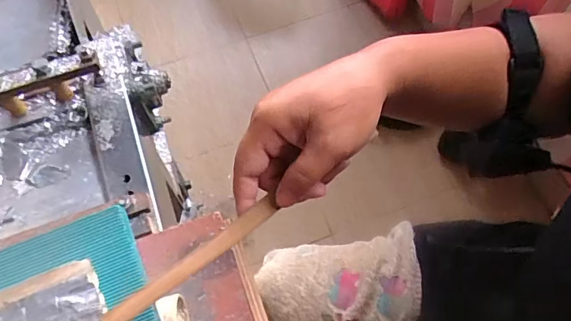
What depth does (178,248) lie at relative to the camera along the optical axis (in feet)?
1.32

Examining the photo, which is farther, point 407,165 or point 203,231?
point 407,165

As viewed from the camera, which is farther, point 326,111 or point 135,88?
point 135,88

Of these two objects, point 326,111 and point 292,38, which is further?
point 292,38

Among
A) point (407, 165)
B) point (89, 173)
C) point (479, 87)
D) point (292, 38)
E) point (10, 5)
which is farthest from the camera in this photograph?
point (292, 38)

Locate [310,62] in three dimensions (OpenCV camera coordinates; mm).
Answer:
(75, -285, 1396)

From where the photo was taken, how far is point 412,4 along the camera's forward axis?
1.39 metres

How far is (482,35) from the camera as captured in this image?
35.8cm

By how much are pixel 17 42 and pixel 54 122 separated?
0.550 feet

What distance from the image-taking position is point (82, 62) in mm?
468

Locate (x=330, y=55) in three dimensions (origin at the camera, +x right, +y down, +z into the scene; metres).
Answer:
(0.137, -0.314, 1.430)

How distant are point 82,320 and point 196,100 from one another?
3.370 feet

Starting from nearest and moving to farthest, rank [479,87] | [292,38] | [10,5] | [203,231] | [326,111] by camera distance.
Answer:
[326,111]
[479,87]
[203,231]
[10,5]
[292,38]

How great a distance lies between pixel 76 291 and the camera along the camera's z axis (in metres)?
0.32

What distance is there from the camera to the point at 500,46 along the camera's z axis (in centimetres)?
35.1

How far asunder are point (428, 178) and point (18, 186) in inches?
31.79

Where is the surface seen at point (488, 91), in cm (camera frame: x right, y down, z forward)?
(15.4, -5.2, 35.7)

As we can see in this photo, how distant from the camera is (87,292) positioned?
0.32 m

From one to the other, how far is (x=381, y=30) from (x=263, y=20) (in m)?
0.42

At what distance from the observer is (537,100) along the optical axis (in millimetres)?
365

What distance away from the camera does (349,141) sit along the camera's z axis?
29.6cm

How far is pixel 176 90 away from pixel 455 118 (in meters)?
1.04

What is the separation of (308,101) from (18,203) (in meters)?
0.32
